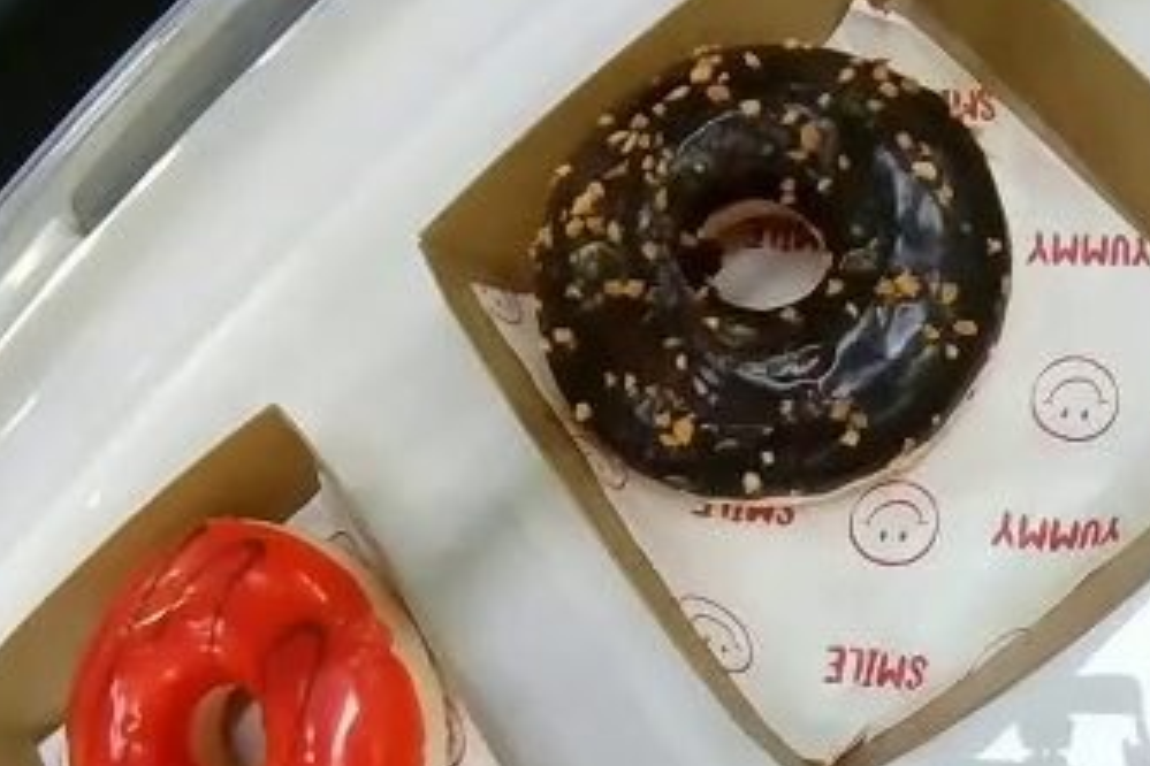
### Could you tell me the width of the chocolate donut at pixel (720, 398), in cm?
I'd say 8.9 cm.

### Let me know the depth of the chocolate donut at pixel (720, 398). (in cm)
About 22.4 cm from the camera.

